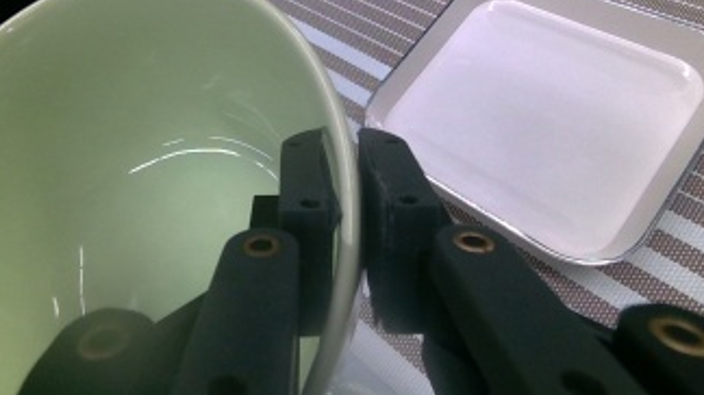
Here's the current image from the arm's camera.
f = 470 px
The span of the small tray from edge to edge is 15.4 cm.
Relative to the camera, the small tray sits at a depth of 27.0 cm.
